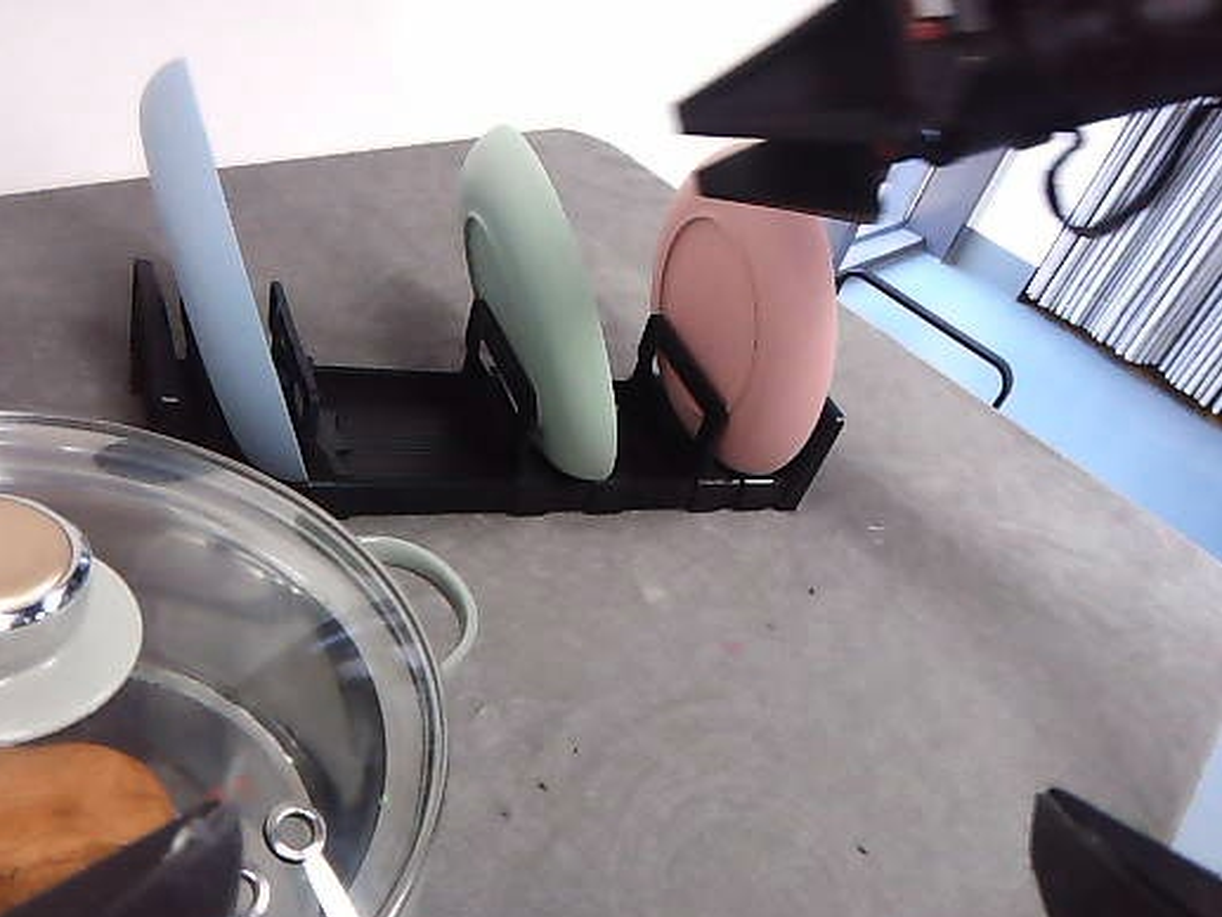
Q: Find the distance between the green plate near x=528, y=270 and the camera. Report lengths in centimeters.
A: Approx. 53.6 cm.
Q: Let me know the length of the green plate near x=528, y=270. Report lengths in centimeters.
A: Approx. 19.2 cm.
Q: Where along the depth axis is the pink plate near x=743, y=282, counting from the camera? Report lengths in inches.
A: Approx. 24.1 in.
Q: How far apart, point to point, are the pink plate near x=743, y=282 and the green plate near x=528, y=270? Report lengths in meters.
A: Approx. 0.138 m.
